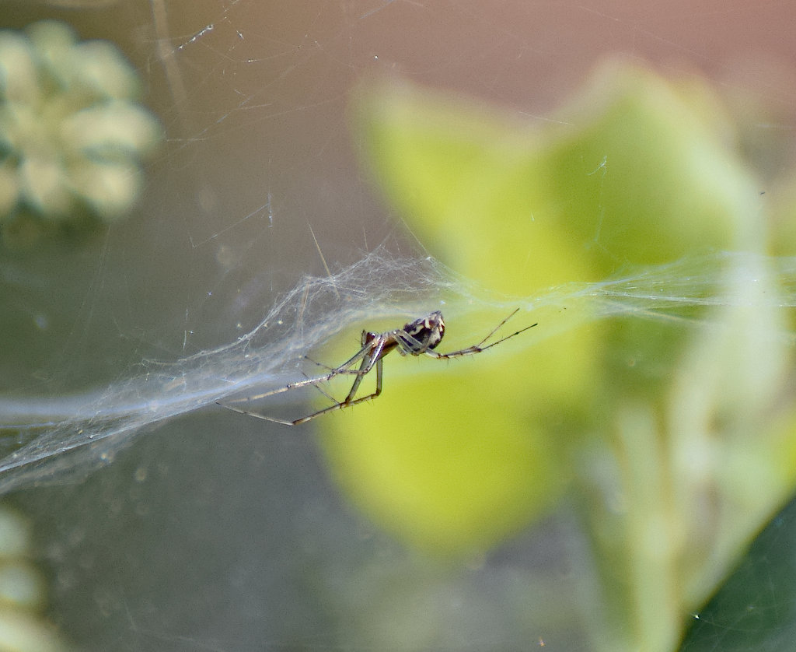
1. I'd like the distance from the camera to the spider at pixel x=374, y=356. Round it. Write numbers in words.
five centimetres
2. What would the spider at pixel x=374, y=356 measure tip to tip? Round it. Write numbers in words.
two centimetres
